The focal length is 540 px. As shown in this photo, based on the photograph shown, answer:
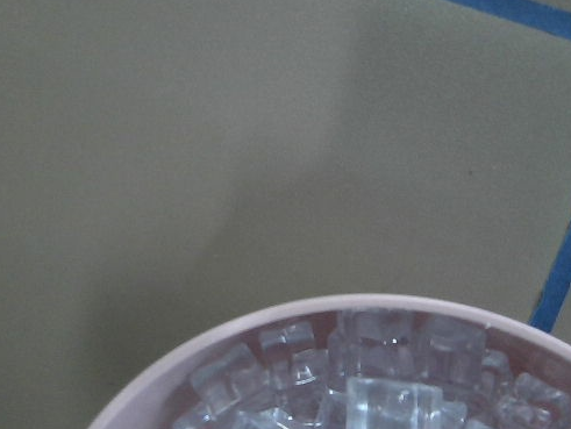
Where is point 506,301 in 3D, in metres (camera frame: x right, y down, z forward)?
(0.095, 0.038, 0.231)

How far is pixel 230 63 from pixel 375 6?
6.6cm

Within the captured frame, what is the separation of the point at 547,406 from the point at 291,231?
119 mm

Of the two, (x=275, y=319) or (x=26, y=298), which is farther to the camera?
(x=26, y=298)

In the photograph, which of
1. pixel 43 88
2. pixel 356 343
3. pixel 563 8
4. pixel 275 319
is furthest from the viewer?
pixel 43 88

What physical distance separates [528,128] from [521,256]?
5.4 cm

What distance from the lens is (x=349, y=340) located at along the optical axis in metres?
0.186

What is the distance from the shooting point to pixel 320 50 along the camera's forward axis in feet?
0.768

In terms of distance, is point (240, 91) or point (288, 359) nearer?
point (288, 359)

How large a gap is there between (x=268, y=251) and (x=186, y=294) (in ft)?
0.140

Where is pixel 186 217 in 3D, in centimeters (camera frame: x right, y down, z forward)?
(-4.5, 0.2, 24.3)

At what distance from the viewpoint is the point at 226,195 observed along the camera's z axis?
241mm

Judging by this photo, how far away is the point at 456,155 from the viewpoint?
23.0 cm

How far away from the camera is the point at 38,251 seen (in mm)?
251

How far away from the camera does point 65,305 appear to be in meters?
0.251

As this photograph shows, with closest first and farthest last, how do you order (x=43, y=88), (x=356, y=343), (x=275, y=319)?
(x=275, y=319) < (x=356, y=343) < (x=43, y=88)

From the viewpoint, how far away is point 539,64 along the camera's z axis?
8.87 inches

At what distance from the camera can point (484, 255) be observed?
231mm

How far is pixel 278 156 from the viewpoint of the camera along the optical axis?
0.238m

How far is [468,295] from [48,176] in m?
0.197

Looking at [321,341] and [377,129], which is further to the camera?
[377,129]

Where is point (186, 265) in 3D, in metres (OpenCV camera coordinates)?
(-0.045, 0.023, 0.244)

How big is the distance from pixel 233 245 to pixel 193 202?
2.6 cm
